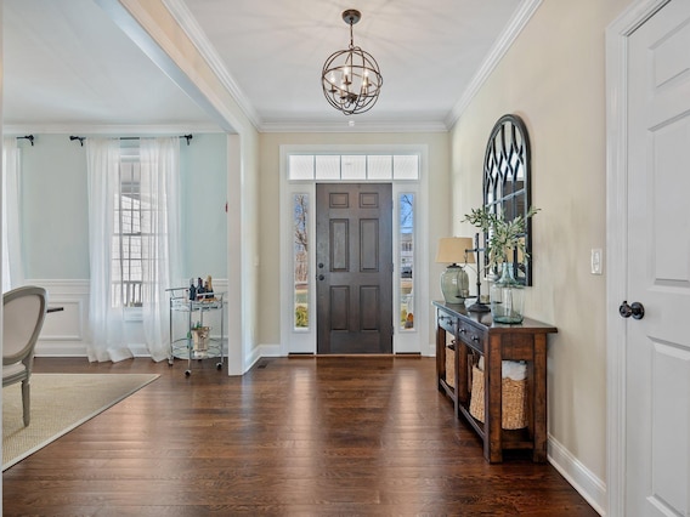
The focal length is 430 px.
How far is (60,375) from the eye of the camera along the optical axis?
4.30 m

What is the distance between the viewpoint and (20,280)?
5.05 metres

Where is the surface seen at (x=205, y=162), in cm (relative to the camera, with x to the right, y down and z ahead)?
(-163, -114, 505)

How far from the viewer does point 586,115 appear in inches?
80.7

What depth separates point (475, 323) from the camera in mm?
2560

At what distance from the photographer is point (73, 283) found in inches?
201

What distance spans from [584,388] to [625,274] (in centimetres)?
65

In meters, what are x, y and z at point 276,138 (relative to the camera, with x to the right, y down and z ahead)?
(-0.82, -1.43, 5.11)

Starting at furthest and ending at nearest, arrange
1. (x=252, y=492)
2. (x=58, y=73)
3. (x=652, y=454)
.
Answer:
(x=58, y=73)
(x=252, y=492)
(x=652, y=454)

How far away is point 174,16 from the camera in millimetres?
2743

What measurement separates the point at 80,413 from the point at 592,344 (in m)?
3.49

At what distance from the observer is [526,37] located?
2742mm

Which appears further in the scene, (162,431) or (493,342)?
(162,431)

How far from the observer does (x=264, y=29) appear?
303 centimetres

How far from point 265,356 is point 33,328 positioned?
2477mm

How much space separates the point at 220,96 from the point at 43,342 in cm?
371

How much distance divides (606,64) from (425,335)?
3.69m

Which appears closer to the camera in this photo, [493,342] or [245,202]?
[493,342]

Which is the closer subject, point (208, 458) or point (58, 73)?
point (208, 458)

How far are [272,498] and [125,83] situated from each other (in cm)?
364

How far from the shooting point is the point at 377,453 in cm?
252

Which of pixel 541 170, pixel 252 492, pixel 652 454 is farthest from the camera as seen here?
pixel 541 170

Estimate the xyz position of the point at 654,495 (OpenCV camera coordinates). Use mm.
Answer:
(1197, 919, 1620)
